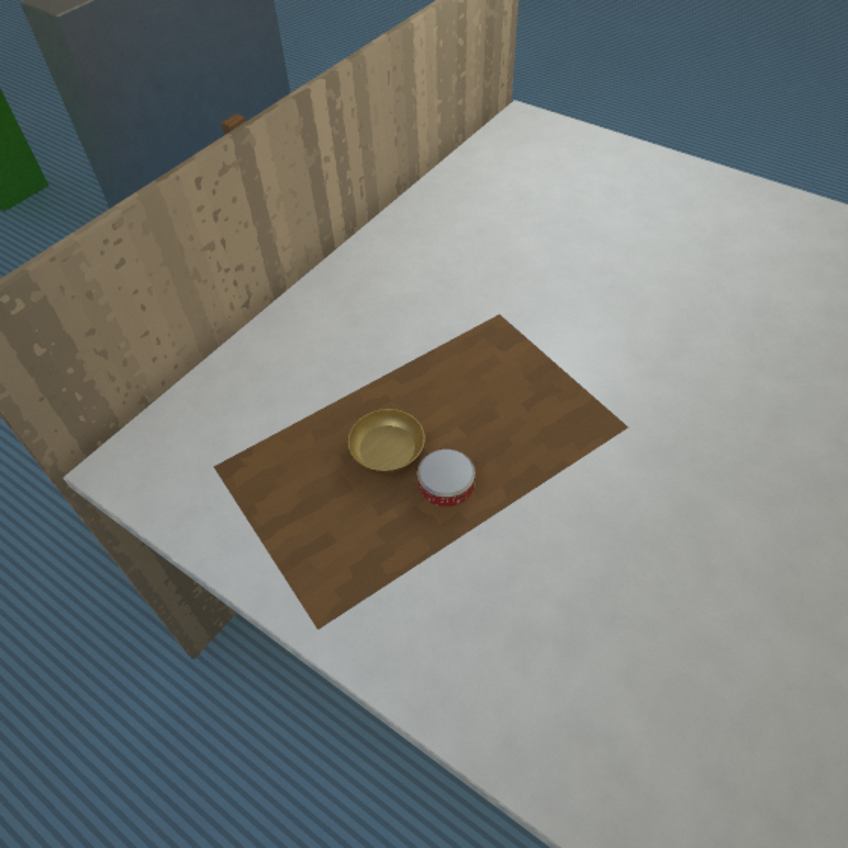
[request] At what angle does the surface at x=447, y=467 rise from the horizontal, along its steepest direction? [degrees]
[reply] 0
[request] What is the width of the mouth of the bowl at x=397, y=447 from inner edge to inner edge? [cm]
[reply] 11.4
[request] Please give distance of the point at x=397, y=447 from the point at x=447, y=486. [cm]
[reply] 12.3
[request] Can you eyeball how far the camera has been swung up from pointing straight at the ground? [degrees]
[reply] 38
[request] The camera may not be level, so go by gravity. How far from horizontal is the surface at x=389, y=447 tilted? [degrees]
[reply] 0
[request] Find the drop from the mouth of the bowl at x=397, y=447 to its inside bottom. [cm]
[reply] 2.2
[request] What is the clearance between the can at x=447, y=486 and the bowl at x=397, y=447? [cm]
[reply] 1.0
